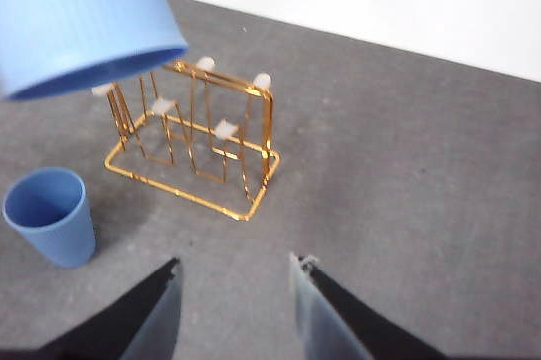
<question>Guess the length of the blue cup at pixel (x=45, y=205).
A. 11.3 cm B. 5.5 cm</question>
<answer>A. 11.3 cm</answer>
